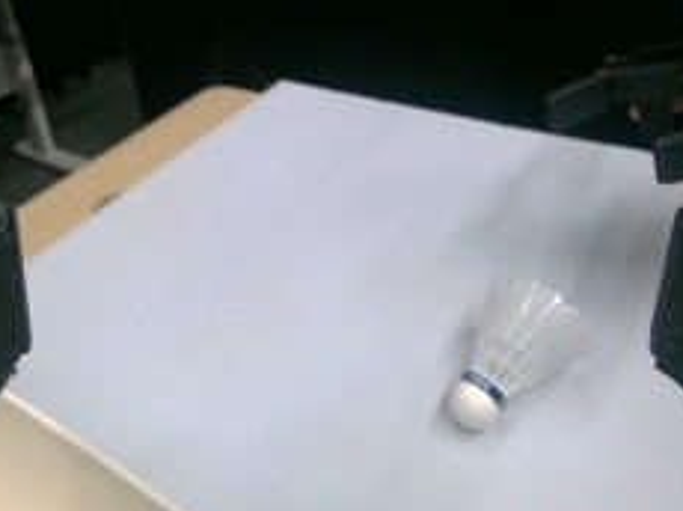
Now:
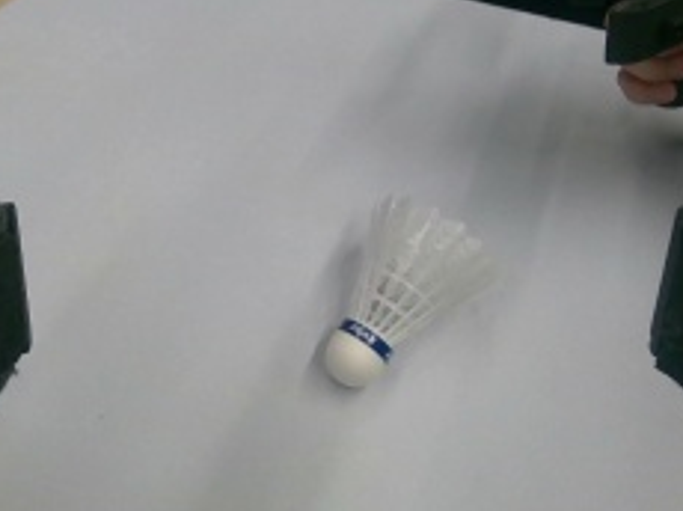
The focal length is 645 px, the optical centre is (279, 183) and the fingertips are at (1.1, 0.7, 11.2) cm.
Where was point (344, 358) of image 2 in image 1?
[465, 403]
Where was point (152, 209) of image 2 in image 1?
[304, 299]
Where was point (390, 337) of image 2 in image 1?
[503, 386]
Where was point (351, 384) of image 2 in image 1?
[472, 426]
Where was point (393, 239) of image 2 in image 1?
[503, 306]
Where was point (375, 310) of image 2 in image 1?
[489, 364]
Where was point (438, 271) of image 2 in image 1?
[541, 333]
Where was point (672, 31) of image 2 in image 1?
out of view
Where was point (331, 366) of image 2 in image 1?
[454, 410]
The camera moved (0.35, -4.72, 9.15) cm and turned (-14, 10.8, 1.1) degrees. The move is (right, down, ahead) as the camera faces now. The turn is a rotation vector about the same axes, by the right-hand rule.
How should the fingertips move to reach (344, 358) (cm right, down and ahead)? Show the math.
Same point in image 1: (465, 403)
Lens distortion: small
Corrected for the turn = (465, 403) rotated by (14, -10.8, -1.1) degrees = (335, 231)
Shift in y = 231 − 358 = -127 px
Pixels from centre = 231 − 183 = 48 px
Depth = (focal length × move down − pixels from centre × move ahead) / shift = (645 × (-4.72) − 48 × 9.15) / (-127) = (-3044.4 − 439.2) / (-127) = -3483.6 / (-127) = 27.4 cm
Right of the camera = (x − centre x) × depth / focal length = (344 − 279) × 27.4 / 645 = 2.8 cm
Down from the camera = (y − centre y) × depth / focal length = (358 − 183) × 27.4 / 645 = 7.4 cm
From the fingertips = (right, down, depth) − fingertips = (2.8, 7.4, 27.4) − (1.1, 0.7, 11.2) = (1.7, 6.7, 16.2) cm
Would the fingertips close on that exact spot? no
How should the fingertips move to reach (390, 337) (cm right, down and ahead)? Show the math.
Same point in image 1: (503, 386)
Lens distortion: small
Corrected for the turn = (503, 386) rotated by (14, -10.8, -1.1) degrees = (369, 214)
Shift in y = 214 − 337 = -123 px
Pixels from centre = 214 − 183 = 31 px
Depth = (focal length × move down − pixels from centre × move ahead) / shift = (645 × (-4.72) − 31 × 9.15) / (-123) = (-3044.4 − 283.65) / (-123) = -3328.05 / (-123) = 27.1 cm
Right of the camera = (x − centre x) × depth / focal length = (390 − 279) × 27.1 / 645 = 4.7 cm
Down from the camera = (y − centre y) × depth / focal length = (337 − 183) × 27.1 / 645 = 6.5 cm
From the fingertips = (right, down, depth) − fingertips = (4.7, 6.5, 27.1) − (1.1, 0.7, 11.2) = (3.6, 5.8, 15.9) cm
Would the fingertips close on that exact spot? no
